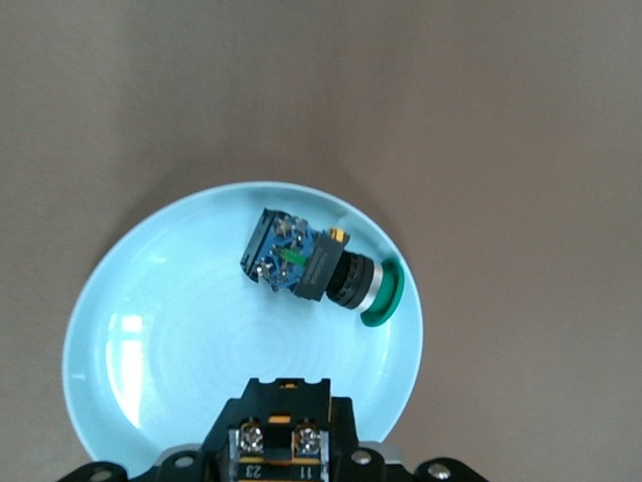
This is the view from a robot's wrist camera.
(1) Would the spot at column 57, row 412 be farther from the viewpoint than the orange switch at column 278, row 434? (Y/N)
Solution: Y.
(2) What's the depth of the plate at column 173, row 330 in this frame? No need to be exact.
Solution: Maybe 23 cm.
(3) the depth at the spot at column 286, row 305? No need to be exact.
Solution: Looks like 24 cm.
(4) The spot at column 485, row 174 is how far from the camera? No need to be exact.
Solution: Roughly 27 cm.
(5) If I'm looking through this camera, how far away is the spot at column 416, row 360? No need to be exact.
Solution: The camera is 26 cm from the spot at column 416, row 360.
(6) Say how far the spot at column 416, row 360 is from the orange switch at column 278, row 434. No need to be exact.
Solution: About 15 cm.
